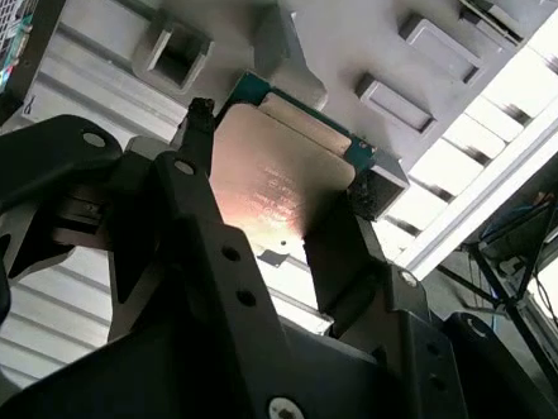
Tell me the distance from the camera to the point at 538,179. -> Approximately 143.5 centimeters
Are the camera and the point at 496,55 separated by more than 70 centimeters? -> No
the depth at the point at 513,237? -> Approximately 148.2 centimeters
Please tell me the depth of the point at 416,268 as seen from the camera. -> Approximately 45.8 centimeters
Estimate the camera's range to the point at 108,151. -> Approximately 10.1 centimeters
